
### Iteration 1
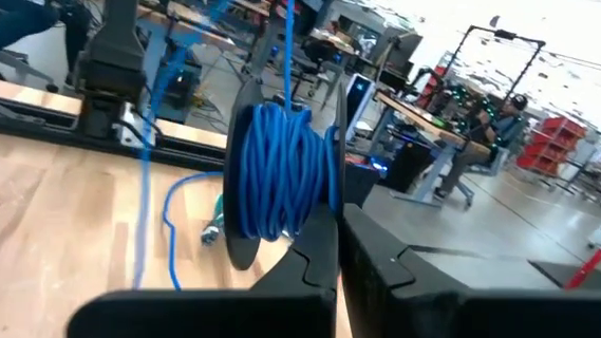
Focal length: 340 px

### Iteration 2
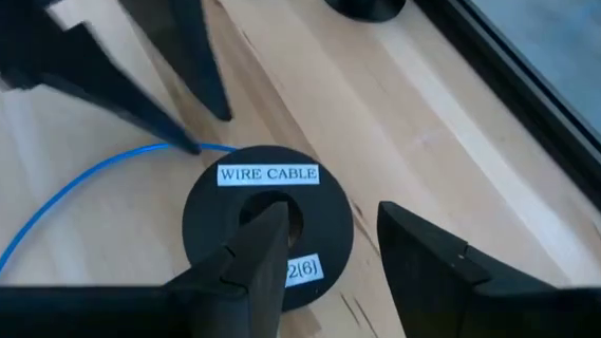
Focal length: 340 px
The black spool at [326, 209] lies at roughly 0.4 ft from the camera.
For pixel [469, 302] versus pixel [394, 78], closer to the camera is pixel [469, 302].
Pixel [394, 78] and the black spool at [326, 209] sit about 0.4 ft from each other.
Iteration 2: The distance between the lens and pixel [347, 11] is 0.8 ft.
